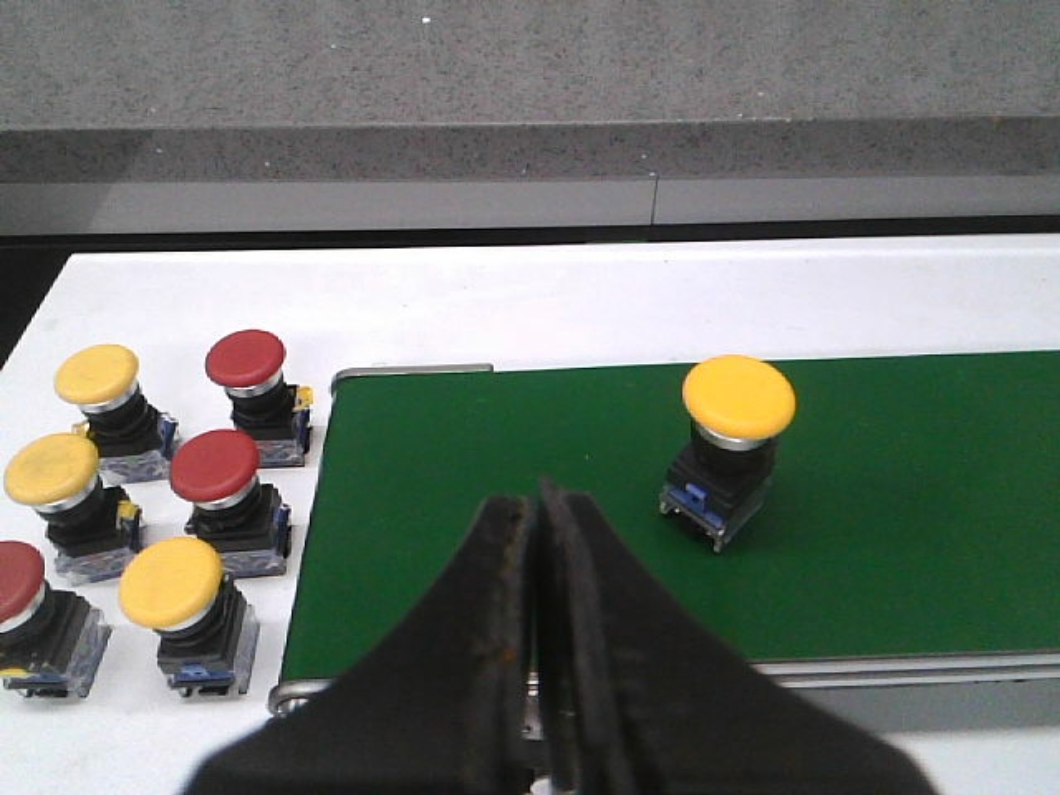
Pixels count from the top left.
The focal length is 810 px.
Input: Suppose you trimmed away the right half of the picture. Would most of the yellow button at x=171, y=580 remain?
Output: yes
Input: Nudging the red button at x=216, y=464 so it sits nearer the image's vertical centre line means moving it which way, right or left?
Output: right
